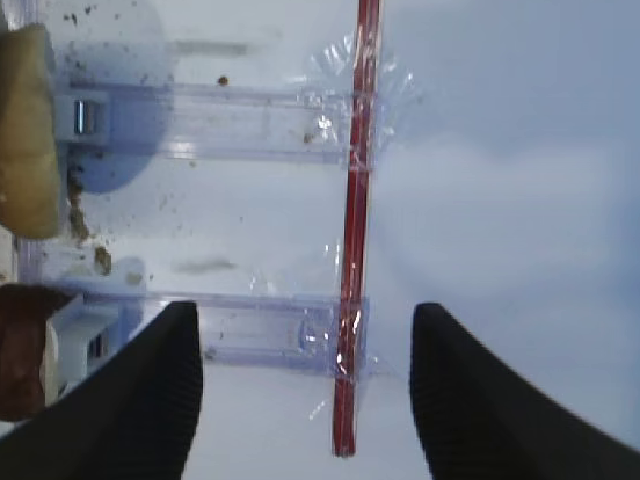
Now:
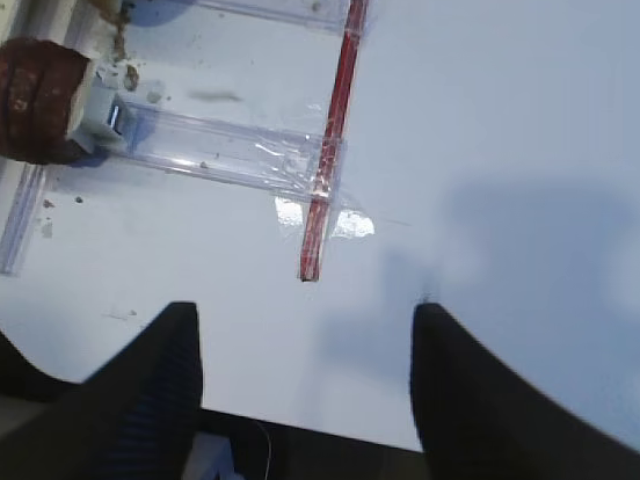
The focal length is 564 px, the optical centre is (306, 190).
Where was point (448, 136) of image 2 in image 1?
[485, 277]
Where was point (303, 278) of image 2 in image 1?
[338, 454]
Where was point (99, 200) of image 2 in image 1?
hidden
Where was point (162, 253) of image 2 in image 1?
hidden
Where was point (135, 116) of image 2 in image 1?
[120, 314]
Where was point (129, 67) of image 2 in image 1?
[96, 249]
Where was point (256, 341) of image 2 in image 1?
out of view
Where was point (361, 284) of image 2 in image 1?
[400, 451]
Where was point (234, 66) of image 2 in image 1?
[221, 227]
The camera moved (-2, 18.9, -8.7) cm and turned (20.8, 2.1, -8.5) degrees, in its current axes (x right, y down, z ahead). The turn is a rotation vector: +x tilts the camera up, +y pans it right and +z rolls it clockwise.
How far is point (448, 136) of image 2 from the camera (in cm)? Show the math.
Match in image 1: (485, 277)
Lens distortion: small
Corrected for the turn = (485, 277) rotated by (-20.8, -2.1, 8.5) degrees = (453, 536)
Parallax in y = 536 − 136 = 400 px
Pixels from centre = 536 − 190 = 346 px
Depth = (focal length × move down − pixels from centre × move ahead) / parallax = (564 × 18.9 − 346 × (-8.7)) / 400 = (10659.6 − (-3010.2)) / 400 = 13669.8 / 400 = 34.2 cm
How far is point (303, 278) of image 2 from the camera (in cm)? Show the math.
Match in image 1: (338, 454)
Lens distortion: small
Corrected for the turn = (338, 454) rotated by (-20.8, -2.1, 8.5) degrees = (254, 772)
Parallax in y = 772 − 278 = 494 px
Pixels from centre = 772 − 190 = 582 px
Depth = (focal length × move down − pixels from centre × move ahead) / parallax = (564 × 18.9 − 582 × (-8.7)) / 494 = (10659.6 − (-5063.4)) / 494 = 15723 / 494 = 31.8 cm
